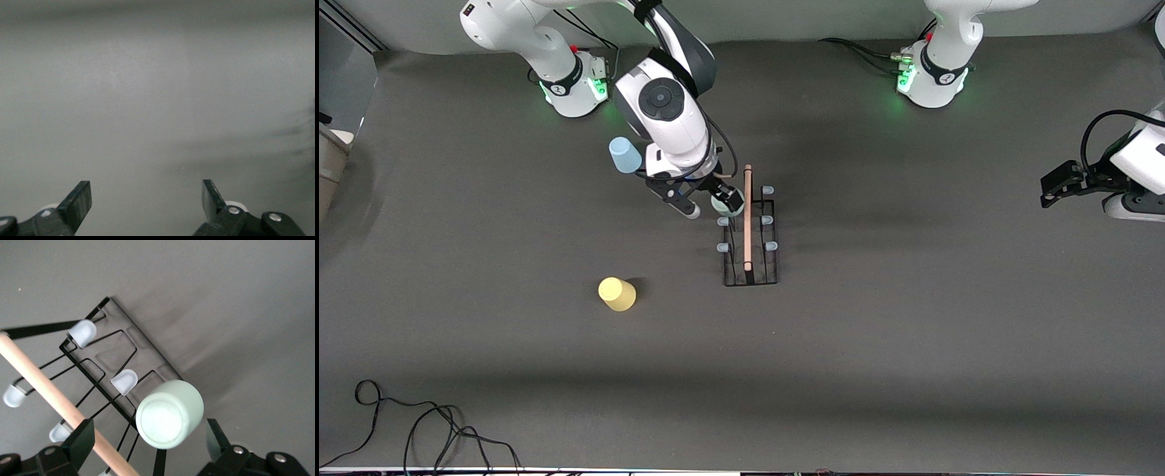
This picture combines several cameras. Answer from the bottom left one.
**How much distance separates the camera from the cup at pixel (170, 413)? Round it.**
Close to 19cm.

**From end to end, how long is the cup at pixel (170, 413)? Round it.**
Approximately 8cm.

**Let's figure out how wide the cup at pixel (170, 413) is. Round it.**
Approximately 6cm.

